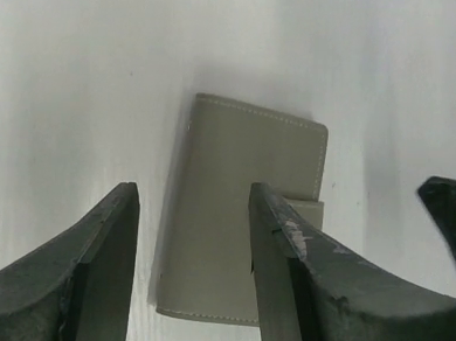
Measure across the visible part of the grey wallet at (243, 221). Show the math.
Physical span ≈ 10.9 cm
Edges: (224, 321), (266, 108)
Apparent span = √((266 − 224)² + (321 − 108)²) = 217 px
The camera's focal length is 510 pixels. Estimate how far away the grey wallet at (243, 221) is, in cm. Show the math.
Distance = focal length × physical span / apparent span = 510 × 10.9 / 217 = 25.6 cm
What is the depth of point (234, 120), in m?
0.26
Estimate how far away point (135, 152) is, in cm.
23.8
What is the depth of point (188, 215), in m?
0.25
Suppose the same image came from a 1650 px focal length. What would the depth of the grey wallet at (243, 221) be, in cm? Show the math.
Distance = focal length × physical span / apparent span = 1650 × 10.9 / 217 = 82.9 cm
